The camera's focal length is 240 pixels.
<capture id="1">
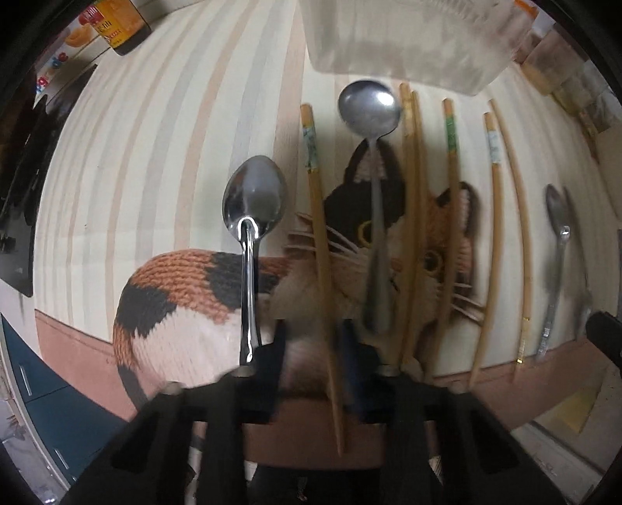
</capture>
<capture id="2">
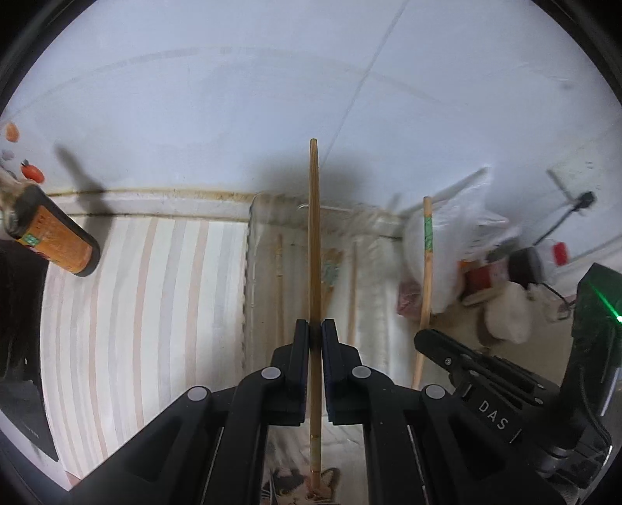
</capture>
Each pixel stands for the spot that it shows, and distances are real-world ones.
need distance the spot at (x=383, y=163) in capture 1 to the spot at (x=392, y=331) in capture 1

Around 3.9in.

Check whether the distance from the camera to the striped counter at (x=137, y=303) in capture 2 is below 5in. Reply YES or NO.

NO.

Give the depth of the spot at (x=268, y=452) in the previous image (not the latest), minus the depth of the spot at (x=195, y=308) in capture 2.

-5.7in.

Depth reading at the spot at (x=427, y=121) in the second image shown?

Around 6.4in.

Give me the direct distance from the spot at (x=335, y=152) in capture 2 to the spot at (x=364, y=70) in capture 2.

Around 3.6in.

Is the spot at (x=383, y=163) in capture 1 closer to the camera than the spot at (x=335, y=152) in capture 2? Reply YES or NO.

YES.

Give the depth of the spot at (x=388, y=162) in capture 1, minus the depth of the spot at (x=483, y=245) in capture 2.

-4.4in.

